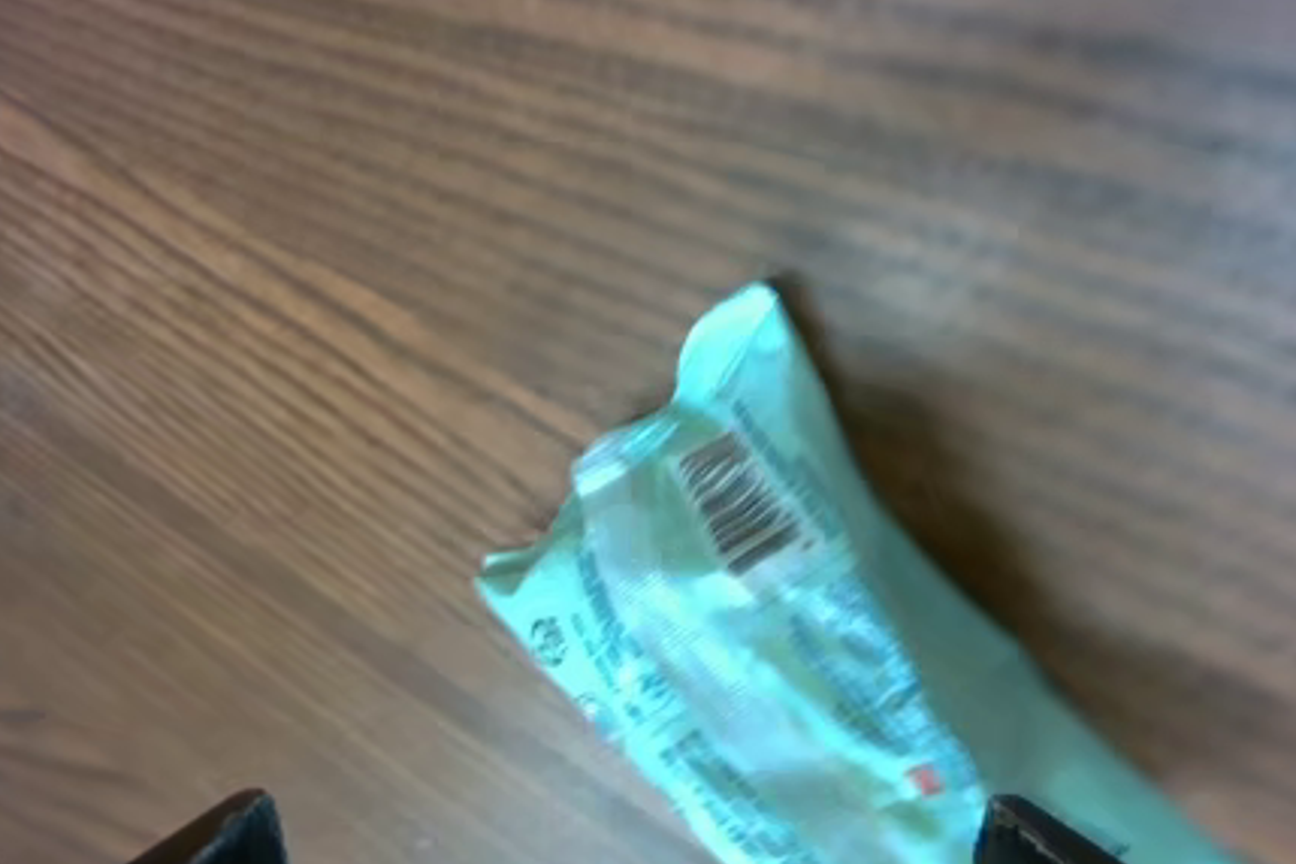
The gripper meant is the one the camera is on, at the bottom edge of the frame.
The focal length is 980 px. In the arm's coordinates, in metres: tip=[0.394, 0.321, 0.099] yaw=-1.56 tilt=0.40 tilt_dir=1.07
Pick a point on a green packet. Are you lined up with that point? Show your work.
Green packet: at (808, 690)
Going straight down, the gripper lands at: (770, 615)
Error right in the image ≈ 0.006 m
Error up in the image ≈ -0.012 m
Image right, in the arm's axes = (cos(yaw), sin(yaw)) = (cos(-1.56), sin(-1.56)) = (0.011, -1.000)
Image up, in the arm's axes = (-sin(yaw), cos(yaw)) = (1.000, 0.011)
Move = error right * image right + error up * image up = 0.006 * (0.011, -1.000) + (-0.012) * (1.000, 0.011) = (-0.012, -0.006) m
New position = tip + move = (0.394, 0.321) + (-0.012, -0.006) = (0.382, 0.315) m
Length of the move = sqrt((-0.012)^2 + (-0.006)^2) = 0.013 m
Lined up (within 0.02 m)? 0.013 < 0.02, so yes
